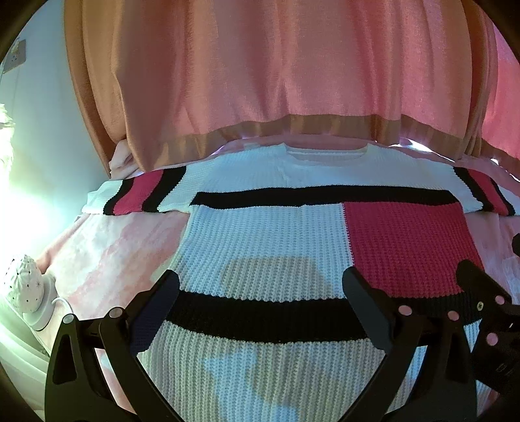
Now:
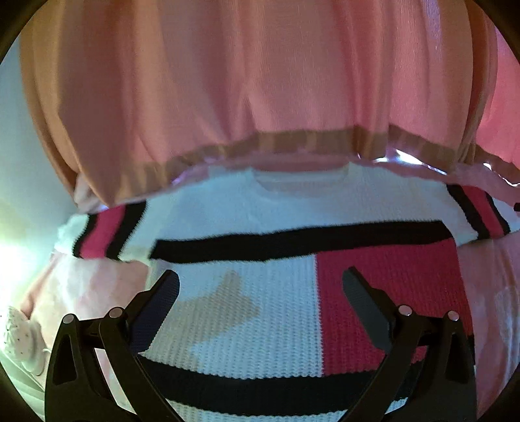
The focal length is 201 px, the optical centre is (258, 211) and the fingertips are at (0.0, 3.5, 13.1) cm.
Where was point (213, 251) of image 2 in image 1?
[252, 199]
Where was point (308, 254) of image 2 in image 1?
[337, 203]
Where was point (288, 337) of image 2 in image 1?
[323, 262]
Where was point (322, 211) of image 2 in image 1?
[346, 175]
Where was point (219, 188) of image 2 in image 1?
[255, 157]
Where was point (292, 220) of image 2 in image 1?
[320, 180]
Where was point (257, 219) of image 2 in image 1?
[290, 178]
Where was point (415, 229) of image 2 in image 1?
[426, 194]
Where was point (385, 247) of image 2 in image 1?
[401, 203]
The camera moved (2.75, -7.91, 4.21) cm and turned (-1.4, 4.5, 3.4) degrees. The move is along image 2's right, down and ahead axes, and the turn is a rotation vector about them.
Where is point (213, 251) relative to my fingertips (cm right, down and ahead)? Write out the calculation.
Match in image 1: (252, 199)
Lens distortion: small
With the camera's turn undone = (252, 199) rotated by (1.4, -4.5, -3.4) degrees = (235, 195)
Shift in y = 195 - 251 = -56 px
Pixels from centre = 195 - 211 = -16 px
Depth = (focal length * move down - pixels from centre * move ahead) / shift = (201 * (-7.91) - (-16) * 4.21) / (-56) = (-1589.91 - (-67.36)) / (-56) = -1522.55 / (-56) = 27.2 cm
Right of the camera: about -6.3 cm
Down from the camera: about 5.5 cm
Offset = (right, down, depth) - fingertips = (-6.3, 5.5, 27.2) - (0.0, 3.5, 13.1) = (-6.3, 2.0, 14.1) cm
Between the fingers? no
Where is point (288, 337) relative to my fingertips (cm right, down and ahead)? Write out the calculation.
Match in image 1: (323, 262)
Lens distortion: too large to triangulate
Depth by eye: about 17.1 cm
Right of the camera: about 2.9 cm
Down from the camera: about 12.6 cm
Offset = (right, down, depth) - fingertips = (2.9, 12.6, 17.1) - (0.0, 3.5, 13.1) = (2.9, 9.1, 4.0) cm
Between the fingers? no
